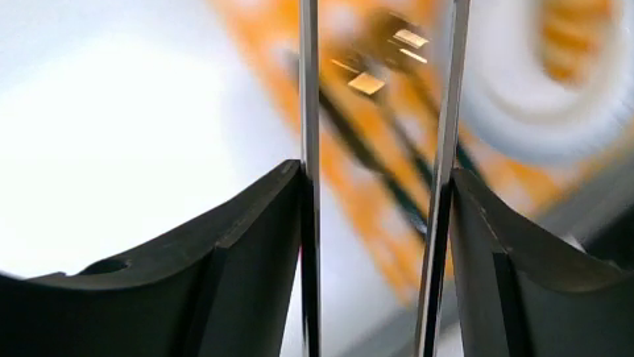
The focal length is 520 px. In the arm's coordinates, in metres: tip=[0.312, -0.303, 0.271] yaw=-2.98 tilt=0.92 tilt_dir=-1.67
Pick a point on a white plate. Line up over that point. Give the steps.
White plate: at (537, 121)
Where the gripper would land: (281, 136)
Offset right in the image ≈ 0.209 m
Offset up in the image ≈ 0.012 m
Image right, in the arm's axes = (cos(yaw), sin(yaw)) = (cos(-2.98), sin(-2.98)) = (-0.987, -0.161)
Image up, in the arm's axes = (-sin(yaw), cos(yaw)) = (0.161, -0.987)
Move = offset right × image right + offset up × image up = 0.209 × (-0.987, -0.161) + 0.012 × (0.161, -0.987) = (-0.204, -0.045) m
Target = tip + move = (0.312, -0.303) + (-0.204, -0.045) = (0.108, -0.348) m
Distance to move = √((-0.204)² + (-0.045)²) = 0.209 m
Already lined up (within 0.02 m)? 0.209 ≥ 0.02, so no
